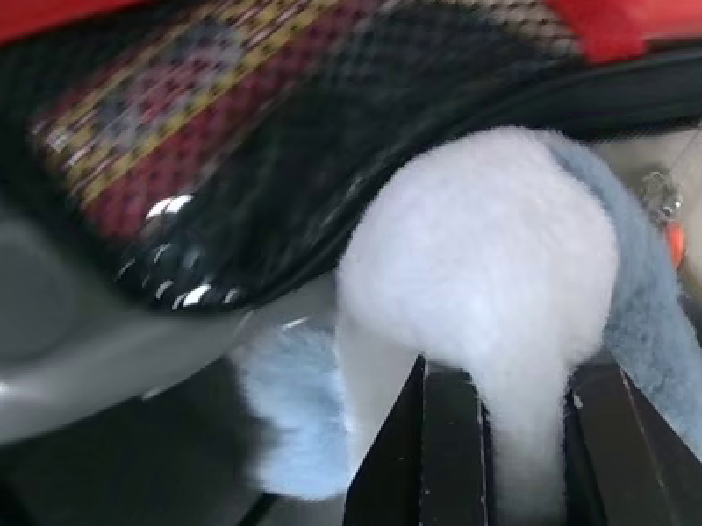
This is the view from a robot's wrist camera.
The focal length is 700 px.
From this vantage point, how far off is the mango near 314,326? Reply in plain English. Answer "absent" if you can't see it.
absent
The spot at 641,6 is how far from the camera? Reply in plain English.
Roughly 6.0 inches from the viewpoint.
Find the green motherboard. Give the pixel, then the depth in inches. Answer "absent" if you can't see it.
absent
What is the true 3D distance from the spot at 604,449 to the spot at 346,416? Reply in plain English.
Around 2.2 inches.
